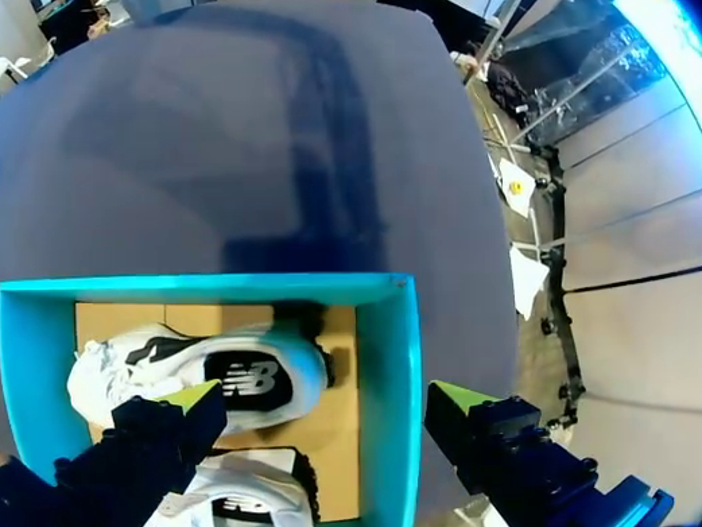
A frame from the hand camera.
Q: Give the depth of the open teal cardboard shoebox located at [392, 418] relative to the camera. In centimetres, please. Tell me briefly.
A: About 19.0 centimetres.
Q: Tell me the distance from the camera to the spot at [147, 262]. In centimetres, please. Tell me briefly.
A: 26.9 centimetres, roughly.
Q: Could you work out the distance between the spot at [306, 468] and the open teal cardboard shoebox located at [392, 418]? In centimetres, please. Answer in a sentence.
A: I get 14.7 centimetres.
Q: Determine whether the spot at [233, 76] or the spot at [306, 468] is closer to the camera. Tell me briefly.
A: The spot at [306, 468], by the look of it.
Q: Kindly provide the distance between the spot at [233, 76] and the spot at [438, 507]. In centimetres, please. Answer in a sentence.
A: I'd say 70.2 centimetres.
